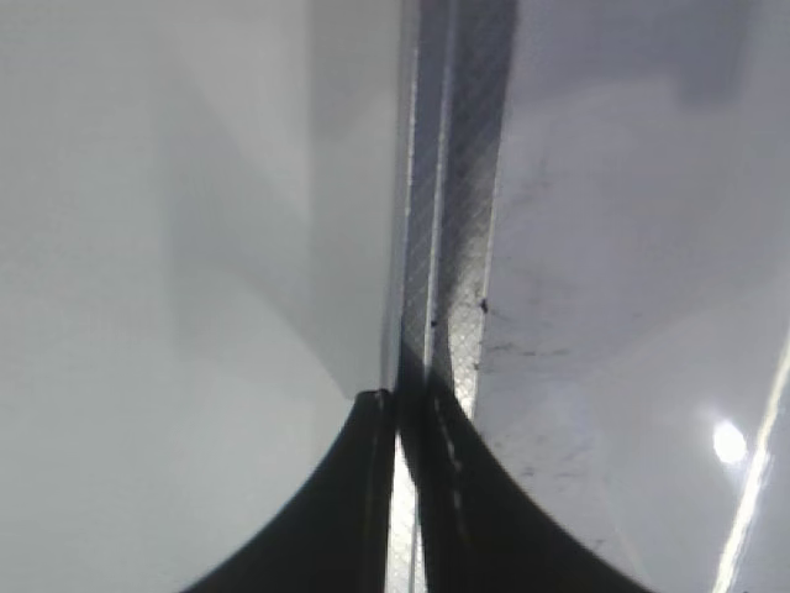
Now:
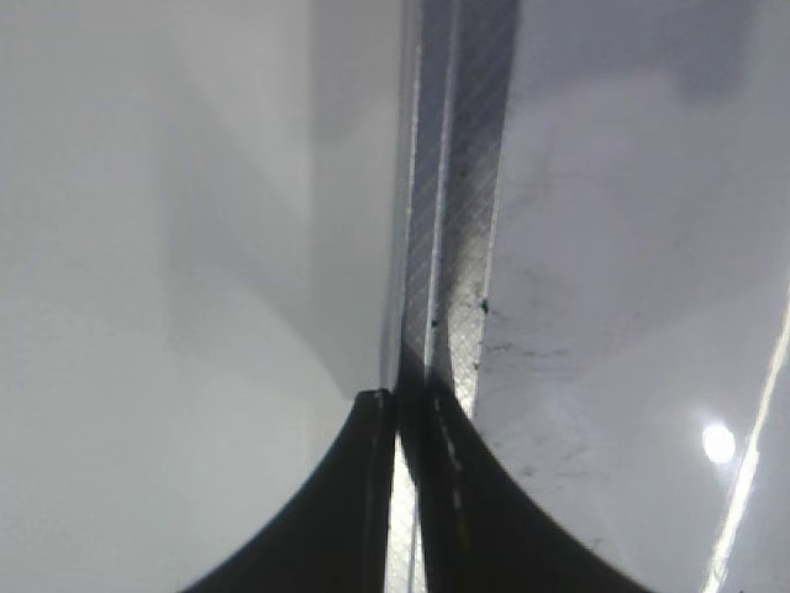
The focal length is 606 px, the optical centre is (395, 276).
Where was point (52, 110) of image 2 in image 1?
[56, 112]
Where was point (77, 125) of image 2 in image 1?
[80, 127]
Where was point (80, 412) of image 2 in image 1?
[86, 412]
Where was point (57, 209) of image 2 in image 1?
[61, 211]
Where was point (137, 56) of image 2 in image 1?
[140, 58]
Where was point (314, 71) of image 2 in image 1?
[315, 71]
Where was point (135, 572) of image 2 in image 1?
[140, 572]
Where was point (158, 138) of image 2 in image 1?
[161, 140]
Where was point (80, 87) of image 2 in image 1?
[84, 89]
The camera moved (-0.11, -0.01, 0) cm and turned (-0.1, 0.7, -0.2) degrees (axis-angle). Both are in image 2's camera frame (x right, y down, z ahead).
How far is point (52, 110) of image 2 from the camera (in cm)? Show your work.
In image 1: (56, 112)
Lens distortion: small
Without the rotation = (56, 112) rotated by (0.1, -0.7, 0.2) degrees = (47, 109)
Shift in x = 47 − 52 = -5 px, too small to triangulate
Depth by eye ≈ 13.3 cm
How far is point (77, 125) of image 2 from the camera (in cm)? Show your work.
In image 1: (80, 127)
Lens distortion: small
Without the rotation = (80, 127) rotated by (0.1, -0.7, 0.2) degrees = (71, 124)
Shift in x = 71 − 77 = -6 px, too small to triangulate
Depth by eye ≈ 13.5 cm
